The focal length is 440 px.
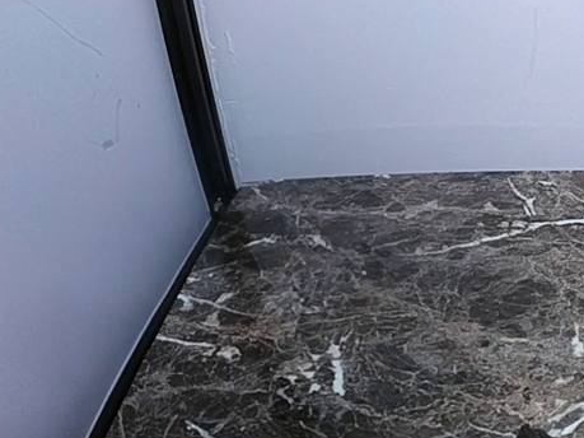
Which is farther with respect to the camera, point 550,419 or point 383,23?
point 383,23

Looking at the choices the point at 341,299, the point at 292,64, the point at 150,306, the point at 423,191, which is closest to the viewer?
the point at 341,299

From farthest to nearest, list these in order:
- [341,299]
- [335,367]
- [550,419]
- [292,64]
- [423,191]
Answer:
[292,64] > [423,191] > [341,299] > [335,367] > [550,419]

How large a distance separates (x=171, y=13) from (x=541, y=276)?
420 mm

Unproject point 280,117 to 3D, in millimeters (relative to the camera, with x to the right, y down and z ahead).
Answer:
(-13, -110, 470)

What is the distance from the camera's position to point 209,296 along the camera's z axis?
1.060ft

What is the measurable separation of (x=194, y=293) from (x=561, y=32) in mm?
421

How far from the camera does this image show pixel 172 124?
44.4 cm

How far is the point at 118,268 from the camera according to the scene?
34.3 cm

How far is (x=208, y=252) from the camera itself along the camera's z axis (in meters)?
0.37

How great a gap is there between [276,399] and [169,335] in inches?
3.90

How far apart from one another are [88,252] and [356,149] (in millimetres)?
295

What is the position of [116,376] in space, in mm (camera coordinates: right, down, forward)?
(-139, 121, 309)

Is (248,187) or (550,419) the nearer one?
(550,419)

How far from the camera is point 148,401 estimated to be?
244mm

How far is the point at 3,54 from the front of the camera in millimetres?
224

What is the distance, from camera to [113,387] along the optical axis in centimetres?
29.0

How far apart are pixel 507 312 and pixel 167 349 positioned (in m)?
0.23

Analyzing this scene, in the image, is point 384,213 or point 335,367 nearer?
point 335,367

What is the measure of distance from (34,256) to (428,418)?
0.26 metres

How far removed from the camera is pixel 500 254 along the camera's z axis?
303 mm

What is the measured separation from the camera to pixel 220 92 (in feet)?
1.54

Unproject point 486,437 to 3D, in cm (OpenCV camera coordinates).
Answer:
(9.6, 10.9, 18.4)
